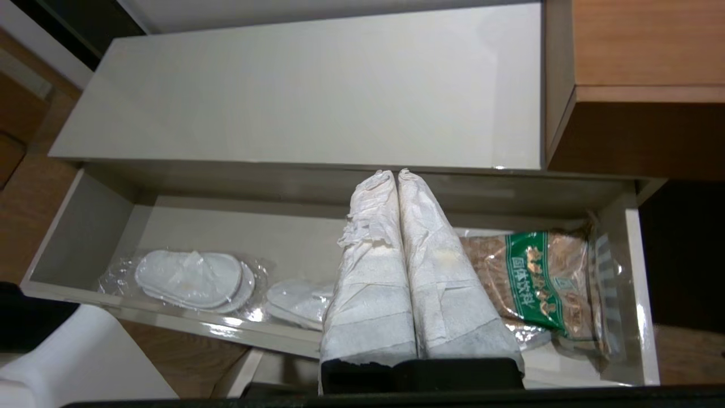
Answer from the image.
<question>How far off is pixel 345,207 from pixel 278,30 (inches)? No need to be exact.</question>
<answer>15 in</answer>
<question>How far do you reckon pixel 515,46 is from pixel 293,43 (inches)? No need to be exact.</question>
<answer>16 in</answer>
<question>Distance from camera: which is greater, pixel 278,30 or pixel 515,146?</question>
<answer>Pixel 278,30</answer>
<question>How far from the camera would you say pixel 515,46 is (inches)? No need to be exact.</question>
<answer>23 in</answer>
<question>Where along the depth axis is pixel 146,216, counting from the camera (inches)? No need to be exact.</question>
<answer>35 in</answer>
<question>Is pixel 345,207 at less than 10 in from the camera?</question>
<answer>No</answer>
<question>For this image, is pixel 634,284 less than 35 in away from the camera?</question>
<answer>Yes</answer>
